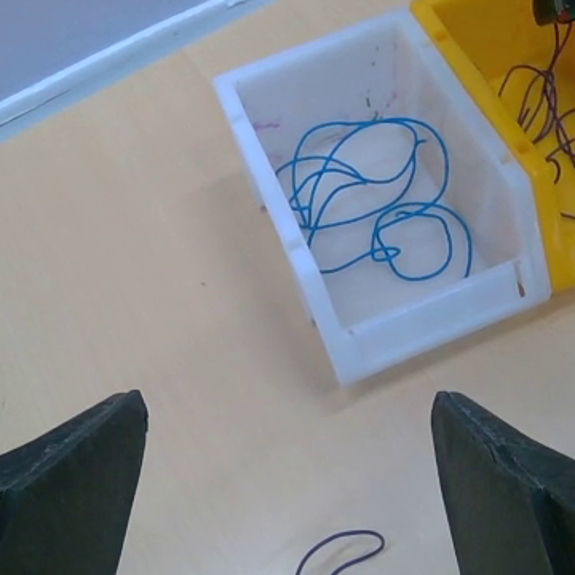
* **left/right shift for the yellow bin near (x=483, y=26) (metres; use signs: + is right):** 0.111
* **the white bin near (x=379, y=69) from gripper fingertips (metres):** 0.288
* **axial distance tip to the yellow bin near (x=483, y=26) (metres):** 0.299
